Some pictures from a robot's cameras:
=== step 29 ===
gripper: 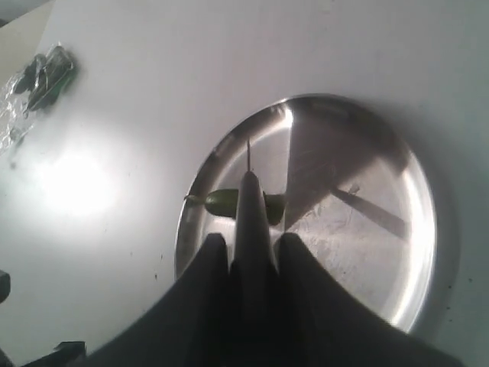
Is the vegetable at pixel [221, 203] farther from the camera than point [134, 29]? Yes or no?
no

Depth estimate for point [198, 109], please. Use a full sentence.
Point [198, 109] sits 0.500 m from the camera.

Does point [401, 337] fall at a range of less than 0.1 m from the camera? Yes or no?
yes

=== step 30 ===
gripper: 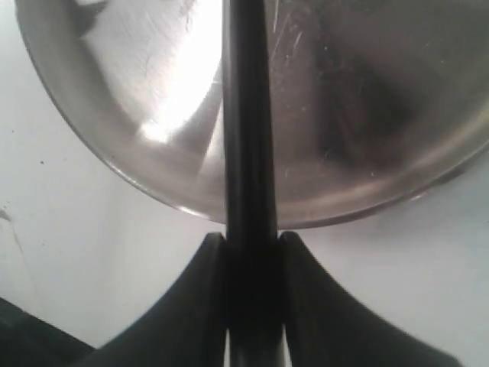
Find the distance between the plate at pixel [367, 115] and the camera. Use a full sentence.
The plate at pixel [367, 115] sits 0.165 m from the camera.

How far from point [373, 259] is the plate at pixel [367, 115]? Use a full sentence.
The Euclidean distance from the plate at pixel [367, 115] to point [373, 259] measures 0.068 m.

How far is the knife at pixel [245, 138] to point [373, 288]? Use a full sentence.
The direct distance between the knife at pixel [245, 138] and point [373, 288] works out to 0.117 m.

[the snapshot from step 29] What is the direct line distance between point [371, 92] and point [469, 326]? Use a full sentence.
Taking depth into account, point [371, 92] and point [469, 326] are 0.201 m apart.

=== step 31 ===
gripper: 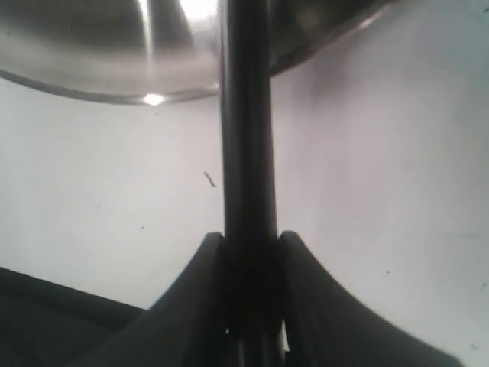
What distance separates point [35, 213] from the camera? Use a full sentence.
Measured from the camera, point [35, 213] is 0.192 m away.

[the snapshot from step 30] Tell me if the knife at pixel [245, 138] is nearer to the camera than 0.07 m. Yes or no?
no

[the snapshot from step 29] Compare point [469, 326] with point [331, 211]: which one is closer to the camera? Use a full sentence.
Of point [331, 211] and point [469, 326], the one nearer the lens is point [469, 326].

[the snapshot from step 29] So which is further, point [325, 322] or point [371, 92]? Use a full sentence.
When point [325, 322] and point [371, 92] are compared by camera distance, the farther is point [371, 92].

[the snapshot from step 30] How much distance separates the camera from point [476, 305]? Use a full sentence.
Point [476, 305] has a depth from the camera of 0.172 m.

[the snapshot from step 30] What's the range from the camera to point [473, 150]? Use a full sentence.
The estimated depth of point [473, 150] from the camera is 0.158 m.

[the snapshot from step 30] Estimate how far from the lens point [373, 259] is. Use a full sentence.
Point [373, 259] is at a depth of 0.184 m.

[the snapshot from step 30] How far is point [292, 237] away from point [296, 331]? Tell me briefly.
Straight-line distance, point [292, 237] to point [296, 331]: 0.039 m.

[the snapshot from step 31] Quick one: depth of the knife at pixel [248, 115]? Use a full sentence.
The knife at pixel [248, 115] sits 0.103 m from the camera.

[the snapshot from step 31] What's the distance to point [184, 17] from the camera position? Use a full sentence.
Point [184, 17] sits 0.121 m from the camera.

